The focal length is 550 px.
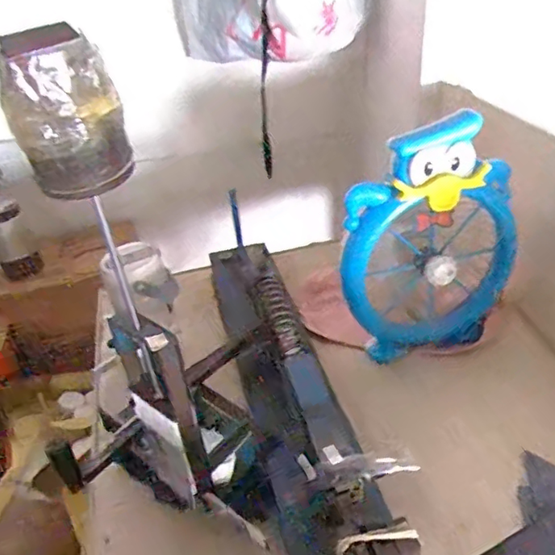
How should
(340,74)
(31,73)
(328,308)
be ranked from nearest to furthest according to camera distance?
1. (31,73)
2. (328,308)
3. (340,74)

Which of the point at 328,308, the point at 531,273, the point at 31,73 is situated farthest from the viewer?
the point at 328,308

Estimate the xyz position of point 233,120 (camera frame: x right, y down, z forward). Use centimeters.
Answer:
(-9.5, -34.1, 118.4)

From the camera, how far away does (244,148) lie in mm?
1295

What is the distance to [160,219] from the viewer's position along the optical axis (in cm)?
140.0

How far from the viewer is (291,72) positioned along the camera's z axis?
3.410 feet

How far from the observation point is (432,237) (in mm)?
706

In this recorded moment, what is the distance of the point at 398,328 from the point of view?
0.75m

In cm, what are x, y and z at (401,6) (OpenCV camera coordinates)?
(24.4, -53.5, 107.5)

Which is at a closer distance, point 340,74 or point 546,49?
point 340,74

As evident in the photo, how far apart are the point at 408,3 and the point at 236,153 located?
487 millimetres

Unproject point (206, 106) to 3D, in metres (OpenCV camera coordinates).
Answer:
(-0.143, -0.346, 1.105)

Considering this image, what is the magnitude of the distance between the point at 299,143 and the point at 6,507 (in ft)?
3.24

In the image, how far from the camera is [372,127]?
136.1cm

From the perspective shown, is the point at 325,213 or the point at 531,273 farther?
the point at 325,213

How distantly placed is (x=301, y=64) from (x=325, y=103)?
0.24m

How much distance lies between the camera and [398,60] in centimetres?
121.6

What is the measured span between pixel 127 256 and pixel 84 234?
0.62m

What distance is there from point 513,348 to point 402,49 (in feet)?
2.46

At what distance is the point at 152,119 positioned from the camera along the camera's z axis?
73.2 cm

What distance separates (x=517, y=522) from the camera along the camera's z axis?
0.55m

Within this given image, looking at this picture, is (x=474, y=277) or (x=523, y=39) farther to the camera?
(x=523, y=39)

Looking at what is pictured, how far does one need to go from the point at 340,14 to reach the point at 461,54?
269mm
